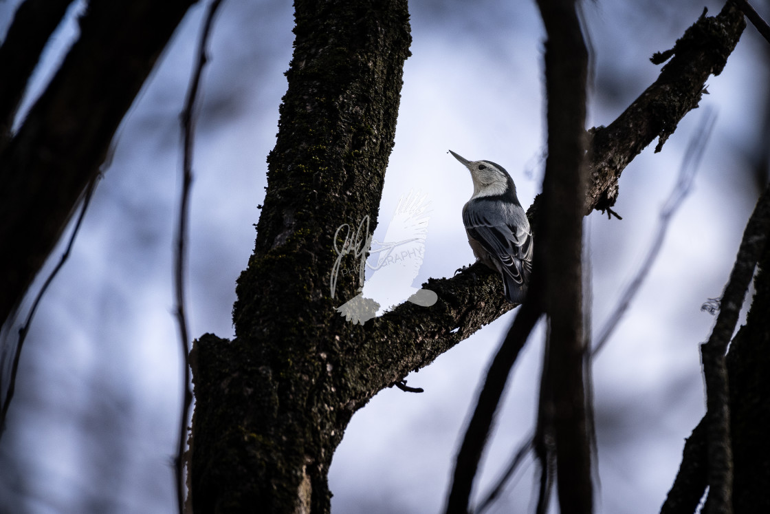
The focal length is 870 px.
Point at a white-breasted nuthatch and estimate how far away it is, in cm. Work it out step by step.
Pixel: (498, 226)
Edge pixels: (478, 161), (520, 303)
Apparent size = √((520 - 478)² + (303 - 161)²) = 148 px
Real size ≈ 12.0 cm
Depth = focal length · real size / apparent size = 870 · 12.0 / 148 = 70.5 cm
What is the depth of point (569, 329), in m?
0.333
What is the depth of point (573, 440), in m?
0.334
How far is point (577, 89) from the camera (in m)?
0.338
